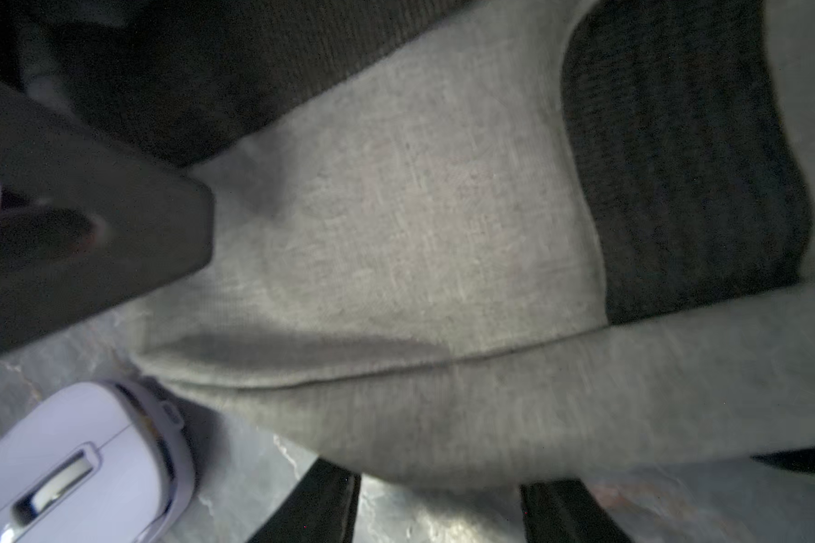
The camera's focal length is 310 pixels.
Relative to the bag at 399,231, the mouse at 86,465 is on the left in the image.
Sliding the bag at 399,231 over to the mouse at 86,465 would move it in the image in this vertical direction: down.
